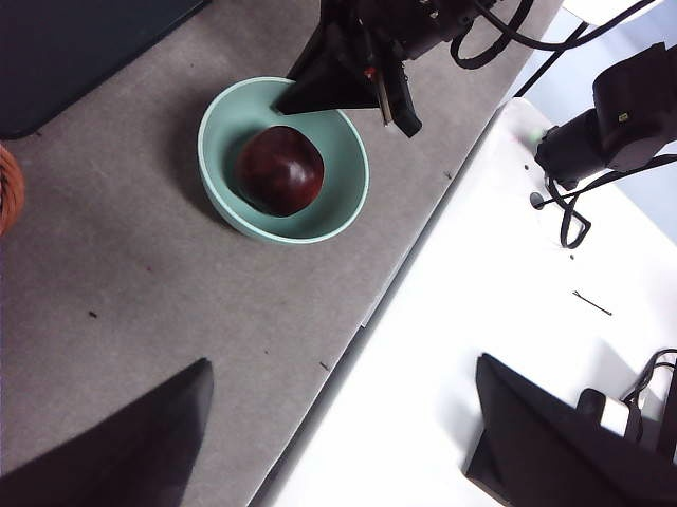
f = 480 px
Which is in closer range of the fingertips, the teal bowl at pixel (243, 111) or the dark maroon plum? Answer in a sentence.
Checking the teal bowl against the dark maroon plum, the one nearer my gripper is the dark maroon plum.
